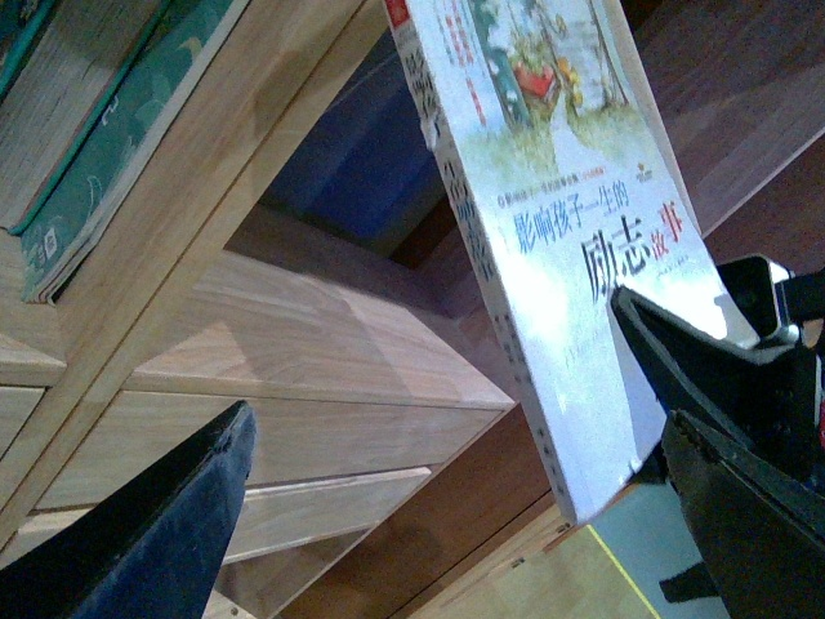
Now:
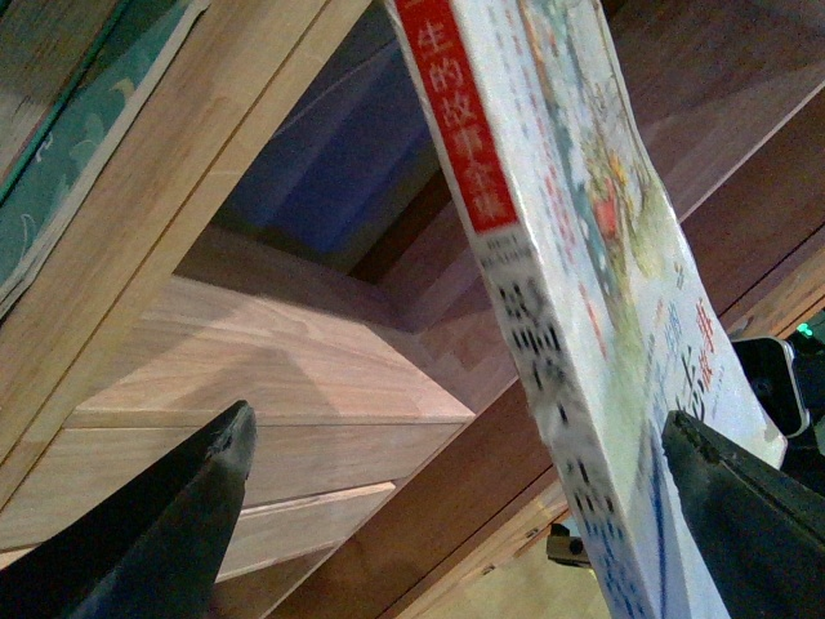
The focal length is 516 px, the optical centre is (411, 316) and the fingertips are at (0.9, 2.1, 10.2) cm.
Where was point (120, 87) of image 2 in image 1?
[187, 45]
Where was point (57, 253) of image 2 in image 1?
[122, 213]
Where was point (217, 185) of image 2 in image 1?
[281, 144]
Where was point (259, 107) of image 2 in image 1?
[325, 65]
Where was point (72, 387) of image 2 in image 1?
[132, 349]
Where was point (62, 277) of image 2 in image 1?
[126, 238]
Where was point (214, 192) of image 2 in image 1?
[278, 152]
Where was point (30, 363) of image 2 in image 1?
[95, 321]
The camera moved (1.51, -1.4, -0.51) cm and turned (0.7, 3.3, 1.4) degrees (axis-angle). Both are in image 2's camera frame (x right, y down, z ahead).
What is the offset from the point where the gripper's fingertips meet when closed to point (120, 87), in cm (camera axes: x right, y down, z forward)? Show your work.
Match in image 1: (187, 45)
Lens distortion: small
Corrected for the turn = (187, 45) rotated by (-0.7, -3.3, -1.4) degrees = (146, 52)
Shift in y = 52 - 87 = -35 px
Pixels from centre = 52 - 316 = -264 px
Depth = (focal length · move down - pixels from centre · move ahead) / shift = (516 · (-1.4) - (-264) · (-0.51)) / (-35) = (-722.4 - 134.64) / (-35) = -857.04 / (-35) = 24.5 cm
Right of the camera ≈ -14.0 cm
Down from the camera ≈ -11.0 cm
From the fingertips = (right, down, depth) - fingertips = (-14.0, -11.0, 24.5) - (0.9, 2.1, 10.2) = (-14.9, -13.1, 14.3) cm
Between the fingers? no
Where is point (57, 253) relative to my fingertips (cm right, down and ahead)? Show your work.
Match in image 1: (122, 213)
Lens distortion: small
Corrected for the turn = (122, 213) rotated by (-0.7, -3.3, -1.4) degrees = (80, 224)
Shift in y = 224 - 253 = -29 px
Pixels from centre = 224 - 316 = -92 px
Depth = (focal length · move down - pixels from centre · move ahead) / shift = (516 · (-1.4) - (-92) · (-0.51)) / (-29) = (-722.4 - 46.92) / (-29) = -769.32 / (-29) = 26.5 cm
Right of the camera ≈ -18.4 cm
Down from the camera ≈ -3.3 cm
From the fingertips = (right, down, depth) - fingertips = (-18.4, -3.3, 26.5) - (0.9, 2.1, 10.2) = (-19.3, -5.4, 16.3) cm
Between the fingers? no
